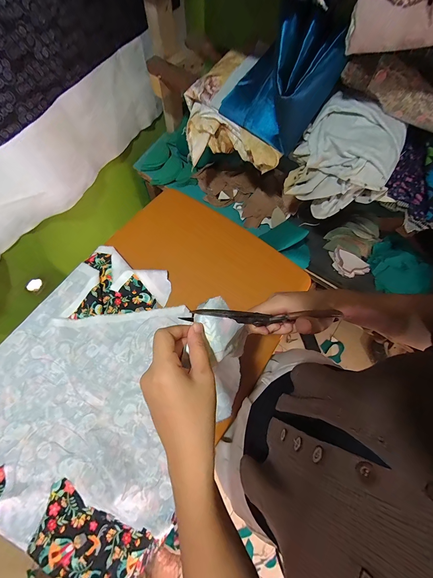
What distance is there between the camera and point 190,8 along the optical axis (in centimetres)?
69.7

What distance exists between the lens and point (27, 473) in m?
0.457

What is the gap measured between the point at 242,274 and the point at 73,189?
552 millimetres

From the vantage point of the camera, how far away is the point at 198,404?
214mm

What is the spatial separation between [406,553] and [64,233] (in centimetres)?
99.8

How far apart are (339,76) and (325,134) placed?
95 millimetres

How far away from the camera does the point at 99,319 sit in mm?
553

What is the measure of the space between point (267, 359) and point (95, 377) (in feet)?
1.166

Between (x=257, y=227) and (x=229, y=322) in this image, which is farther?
(x=257, y=227)

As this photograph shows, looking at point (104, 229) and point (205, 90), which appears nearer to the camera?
point (205, 90)

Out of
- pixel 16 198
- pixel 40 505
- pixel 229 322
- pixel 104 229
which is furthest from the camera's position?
pixel 104 229

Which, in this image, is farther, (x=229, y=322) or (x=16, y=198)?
(x=16, y=198)

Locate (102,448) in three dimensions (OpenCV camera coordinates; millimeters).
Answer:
(-208, 291, 459)

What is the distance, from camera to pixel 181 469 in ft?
0.679

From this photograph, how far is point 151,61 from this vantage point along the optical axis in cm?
62.1

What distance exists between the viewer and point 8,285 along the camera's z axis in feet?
2.554

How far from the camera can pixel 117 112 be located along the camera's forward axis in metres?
0.750

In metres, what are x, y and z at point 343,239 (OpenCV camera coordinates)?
(0.365, -0.143, 0.724)

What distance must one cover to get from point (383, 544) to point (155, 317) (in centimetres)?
49.0

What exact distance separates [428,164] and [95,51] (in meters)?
0.765

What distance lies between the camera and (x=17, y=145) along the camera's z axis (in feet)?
1.788

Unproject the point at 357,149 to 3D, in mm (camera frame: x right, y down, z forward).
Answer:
(254, -251, 451)

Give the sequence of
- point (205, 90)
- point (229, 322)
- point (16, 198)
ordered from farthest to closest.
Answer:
point (16, 198) > point (205, 90) > point (229, 322)
